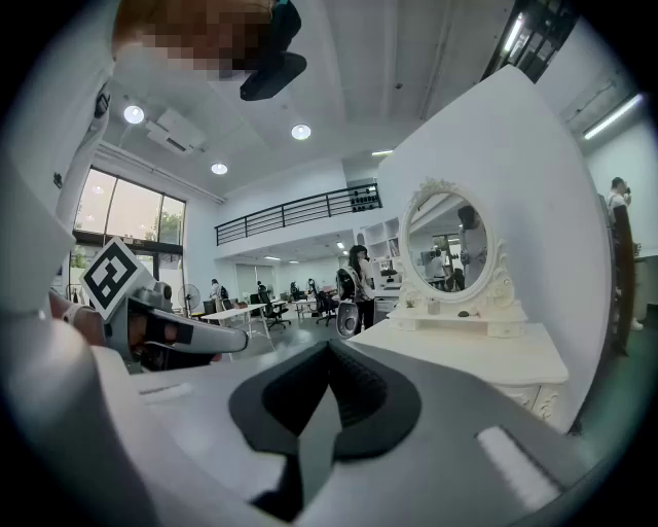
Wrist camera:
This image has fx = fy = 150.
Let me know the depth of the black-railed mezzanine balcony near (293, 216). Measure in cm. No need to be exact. It's about 484 centimetres away.
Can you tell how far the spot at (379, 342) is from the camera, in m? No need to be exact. 0.76 metres.
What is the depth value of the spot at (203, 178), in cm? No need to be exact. Roughly 424 centimetres from the viewpoint.
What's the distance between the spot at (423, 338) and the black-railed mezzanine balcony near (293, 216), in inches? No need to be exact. I'd say 190 inches.
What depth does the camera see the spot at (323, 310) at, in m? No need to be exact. Looks like 3.67 metres.
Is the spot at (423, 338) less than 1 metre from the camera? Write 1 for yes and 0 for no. 1
